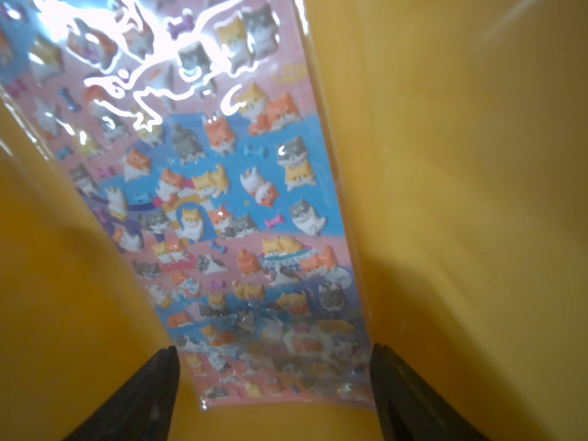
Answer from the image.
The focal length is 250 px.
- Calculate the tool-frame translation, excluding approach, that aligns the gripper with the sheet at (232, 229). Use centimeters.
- left 1.8 centimeters / up 4.0 centimeters
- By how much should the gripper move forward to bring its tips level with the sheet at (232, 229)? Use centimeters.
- around 2.6 centimeters
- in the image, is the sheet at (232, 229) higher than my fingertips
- yes
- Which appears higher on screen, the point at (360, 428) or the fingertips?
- the fingertips
